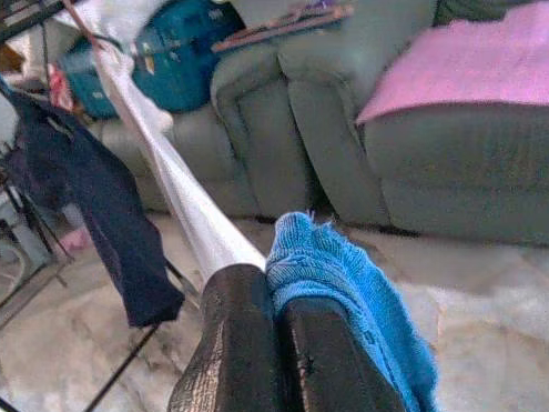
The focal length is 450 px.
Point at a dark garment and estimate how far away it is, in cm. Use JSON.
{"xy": [62, 154], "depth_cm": 60.8}
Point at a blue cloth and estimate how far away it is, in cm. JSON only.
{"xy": [314, 261], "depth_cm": 9.5}
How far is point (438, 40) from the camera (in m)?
1.063
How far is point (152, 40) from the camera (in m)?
1.234
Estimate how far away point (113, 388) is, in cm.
119.6
